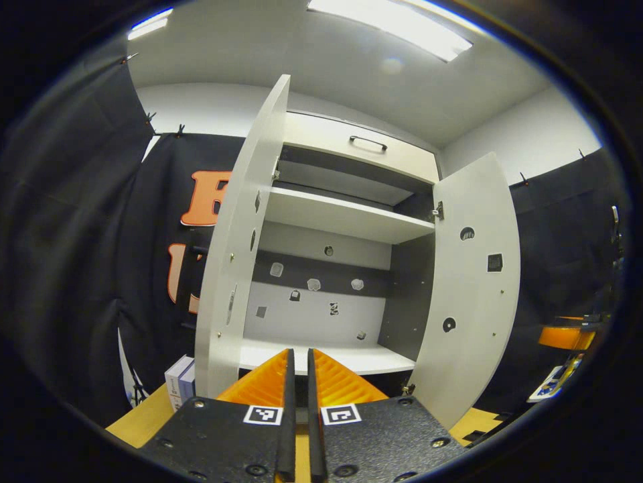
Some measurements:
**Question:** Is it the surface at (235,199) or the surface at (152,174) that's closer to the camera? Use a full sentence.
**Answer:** The surface at (235,199) and the surface at (152,174) differ in depth, and the closer of them is the surface at (235,199).

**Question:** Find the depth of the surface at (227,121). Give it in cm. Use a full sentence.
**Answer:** The surface at (227,121) lies at roughly 112.0 cm from the camera.

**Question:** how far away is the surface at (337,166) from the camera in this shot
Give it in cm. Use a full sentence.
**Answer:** In camera coordinates, the surface at (337,166) has a depth of 58.8 cm.

